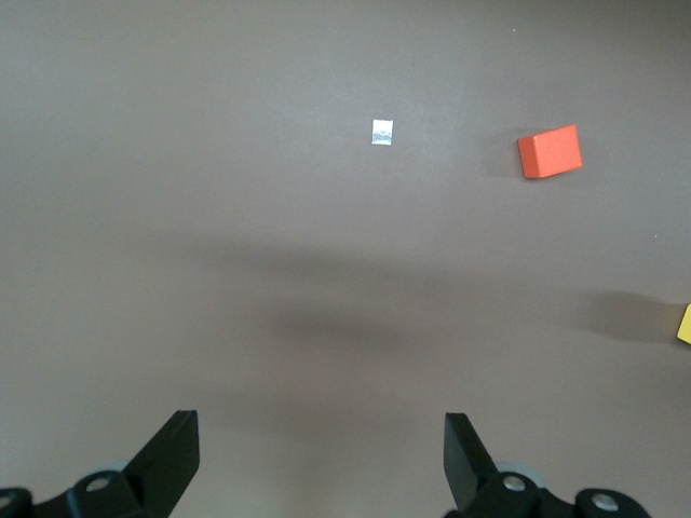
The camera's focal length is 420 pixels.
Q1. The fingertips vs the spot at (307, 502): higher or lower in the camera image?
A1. higher

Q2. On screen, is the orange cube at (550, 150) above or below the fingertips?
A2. above

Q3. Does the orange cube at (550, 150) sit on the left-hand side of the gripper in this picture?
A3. no

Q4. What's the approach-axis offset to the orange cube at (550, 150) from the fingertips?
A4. 12.6 in

